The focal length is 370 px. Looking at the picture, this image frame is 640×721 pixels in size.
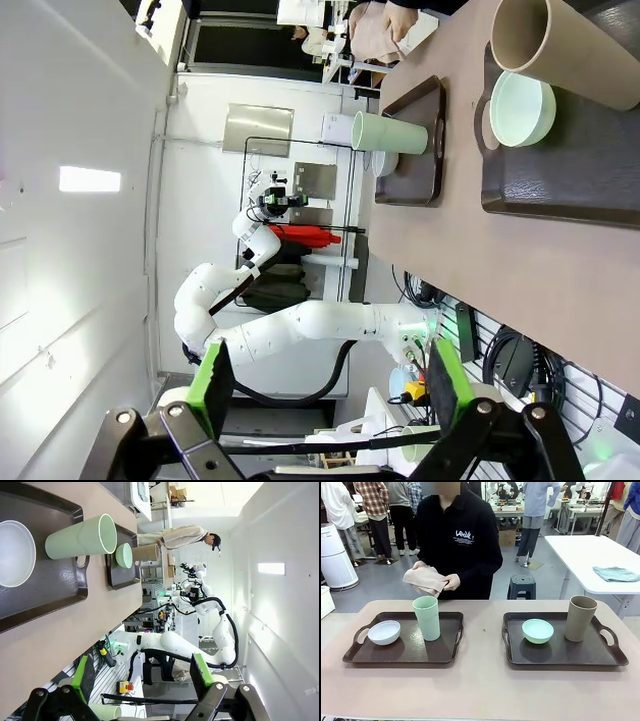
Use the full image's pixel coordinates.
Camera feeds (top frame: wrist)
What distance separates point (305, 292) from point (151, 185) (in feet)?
6.983

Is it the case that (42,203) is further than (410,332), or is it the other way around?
(42,203)

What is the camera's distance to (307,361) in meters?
4.326

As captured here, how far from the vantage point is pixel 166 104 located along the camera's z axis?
3.913 metres

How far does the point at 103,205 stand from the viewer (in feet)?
9.039

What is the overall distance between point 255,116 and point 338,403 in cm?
389.9

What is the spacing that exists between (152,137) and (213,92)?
0.915 m

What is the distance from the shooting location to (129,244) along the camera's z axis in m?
3.353

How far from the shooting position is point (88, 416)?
2.340 meters

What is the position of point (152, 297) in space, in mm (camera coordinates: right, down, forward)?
(-1990, 666, 4049)

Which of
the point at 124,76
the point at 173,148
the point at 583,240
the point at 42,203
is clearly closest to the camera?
the point at 583,240

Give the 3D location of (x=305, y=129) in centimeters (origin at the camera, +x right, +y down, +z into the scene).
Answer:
(-17.7, -131.9, 425.9)

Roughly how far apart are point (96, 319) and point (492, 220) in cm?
311.2

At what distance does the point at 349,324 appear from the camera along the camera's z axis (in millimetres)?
977

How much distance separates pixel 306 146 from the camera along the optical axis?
14.089ft

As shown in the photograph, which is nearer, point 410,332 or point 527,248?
point 527,248

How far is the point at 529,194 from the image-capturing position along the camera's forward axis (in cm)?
44.6

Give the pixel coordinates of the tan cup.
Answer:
(570, 47)
